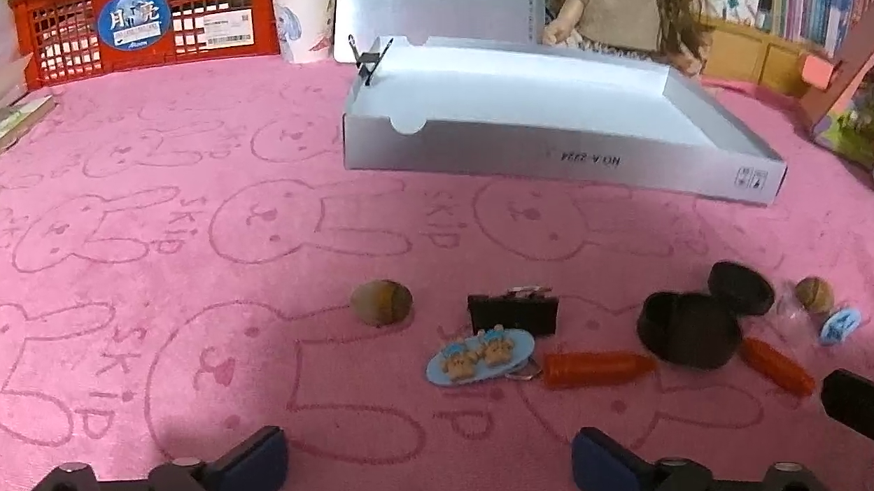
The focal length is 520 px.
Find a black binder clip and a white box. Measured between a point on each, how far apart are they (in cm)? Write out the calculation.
Black binder clip: pixel (527, 310), depth ≈ 20.1 cm
White box: pixel (472, 108), depth ≈ 38.9 cm
Offset across the image ≈ 15.8 cm
Depth offset = 38.9 - 20.1 = 18.8 cm
Total distance = √(offset across the image² + depth offset²) = √(15.8² + 18.8²) = 24.6 cm
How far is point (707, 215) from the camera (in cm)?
29.7
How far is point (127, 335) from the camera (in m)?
0.195
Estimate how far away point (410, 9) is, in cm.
47.9
